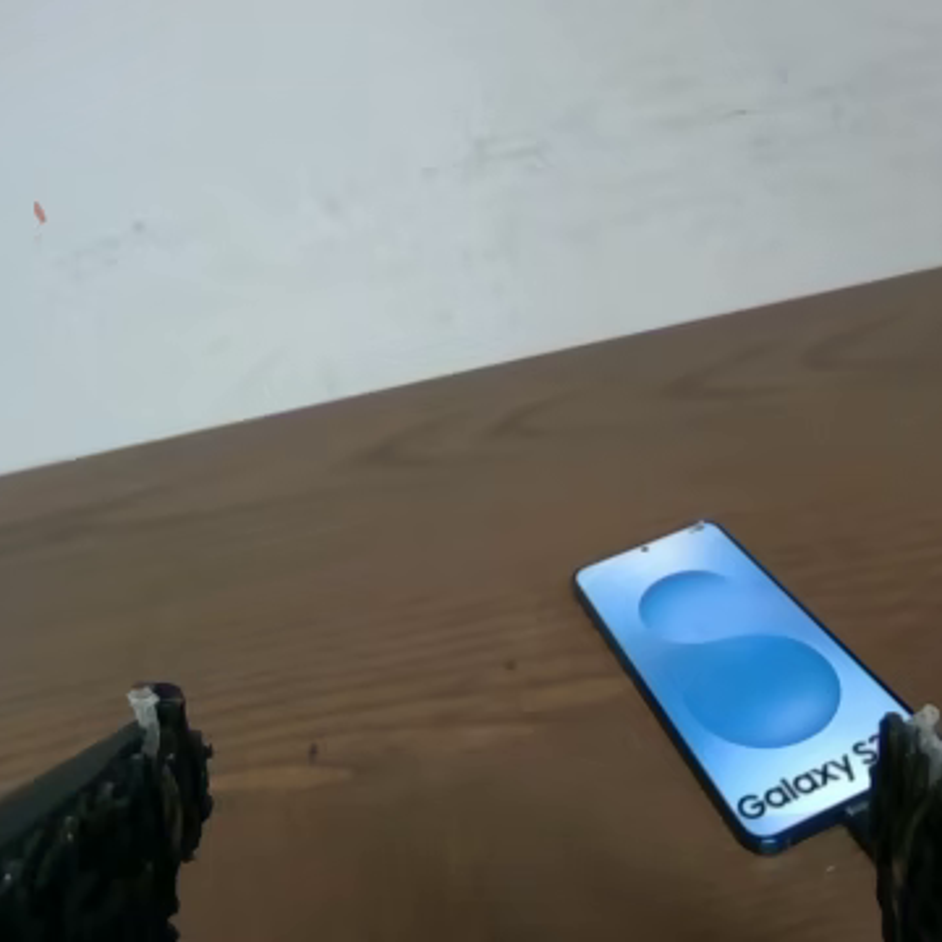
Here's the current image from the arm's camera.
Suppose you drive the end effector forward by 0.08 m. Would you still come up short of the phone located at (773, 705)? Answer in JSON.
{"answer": true}
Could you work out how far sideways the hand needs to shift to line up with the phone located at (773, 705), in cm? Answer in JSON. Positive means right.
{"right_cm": 8.1}
